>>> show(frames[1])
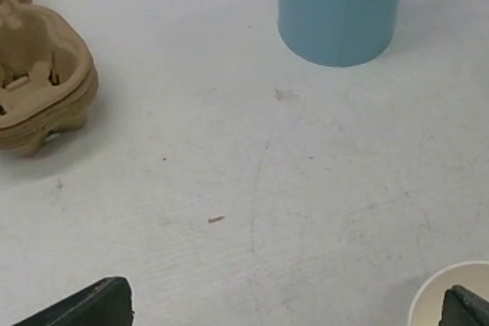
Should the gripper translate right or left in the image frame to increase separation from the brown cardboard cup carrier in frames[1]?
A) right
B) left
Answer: A
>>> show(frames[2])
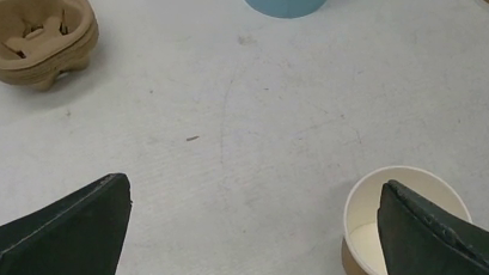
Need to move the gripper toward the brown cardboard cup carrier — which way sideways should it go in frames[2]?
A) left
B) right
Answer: A
